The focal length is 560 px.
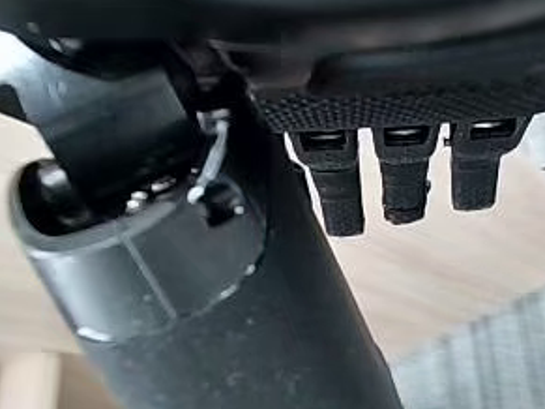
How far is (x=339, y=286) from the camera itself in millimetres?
84

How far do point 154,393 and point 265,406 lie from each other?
0.047 ft

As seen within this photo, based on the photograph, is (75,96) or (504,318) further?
(504,318)

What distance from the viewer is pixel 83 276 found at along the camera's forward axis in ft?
0.22

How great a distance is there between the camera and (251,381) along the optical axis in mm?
72

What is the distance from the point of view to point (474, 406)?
2.087 ft

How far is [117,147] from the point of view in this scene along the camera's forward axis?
6.6 cm

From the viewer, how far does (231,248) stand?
68 mm

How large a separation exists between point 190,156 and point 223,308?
18 millimetres

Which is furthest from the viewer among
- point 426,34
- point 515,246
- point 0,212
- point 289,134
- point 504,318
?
point 504,318

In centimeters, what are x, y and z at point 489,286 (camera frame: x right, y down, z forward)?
(21.8, 8.1, 54.1)

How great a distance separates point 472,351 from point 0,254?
535 millimetres

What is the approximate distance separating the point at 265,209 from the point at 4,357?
1.502 ft

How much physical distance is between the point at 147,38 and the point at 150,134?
0.45 inches

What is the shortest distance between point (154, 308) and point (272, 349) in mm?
16

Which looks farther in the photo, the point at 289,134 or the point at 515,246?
the point at 515,246

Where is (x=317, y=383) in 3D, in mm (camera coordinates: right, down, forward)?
(6, 24, 75)

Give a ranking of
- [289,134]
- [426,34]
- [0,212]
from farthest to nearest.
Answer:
[0,212], [289,134], [426,34]

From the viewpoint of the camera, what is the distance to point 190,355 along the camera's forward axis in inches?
2.78

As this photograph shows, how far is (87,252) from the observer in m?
0.07

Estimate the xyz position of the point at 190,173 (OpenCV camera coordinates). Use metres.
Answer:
(-0.009, -0.003, 0.067)

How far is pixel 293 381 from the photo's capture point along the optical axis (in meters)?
0.07

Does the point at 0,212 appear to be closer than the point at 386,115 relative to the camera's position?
No
